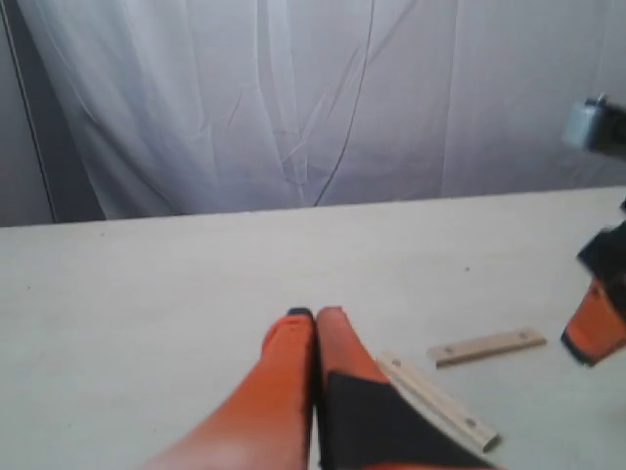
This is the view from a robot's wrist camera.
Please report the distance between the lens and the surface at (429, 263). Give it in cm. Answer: 57.7 cm.
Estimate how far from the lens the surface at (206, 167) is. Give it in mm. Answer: Around 845 mm.
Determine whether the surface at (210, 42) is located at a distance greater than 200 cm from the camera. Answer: Nope
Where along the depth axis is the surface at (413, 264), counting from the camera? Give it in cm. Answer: It's 57.4 cm away.
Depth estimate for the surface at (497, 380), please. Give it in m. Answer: The camera is 0.408 m from the surface at (497, 380).
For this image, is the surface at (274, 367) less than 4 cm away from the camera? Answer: Nope
